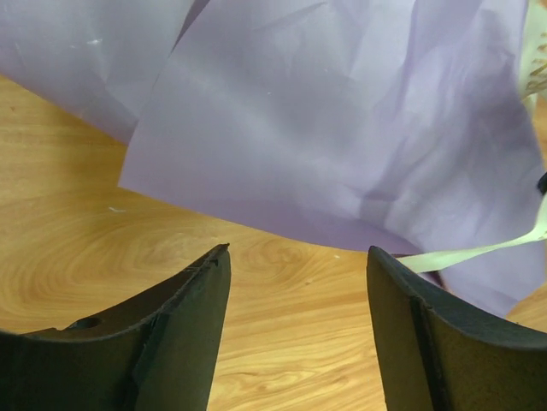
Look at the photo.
Would you say point (x=524, y=340) sits under 96 mm away from the camera?
Answer:
yep
please estimate depth for point (x=80, y=245)
Answer:
It's 175 mm away.
In this picture, how far from the camera is point (x=406, y=196)?
Answer:
Its depth is about 217 mm.
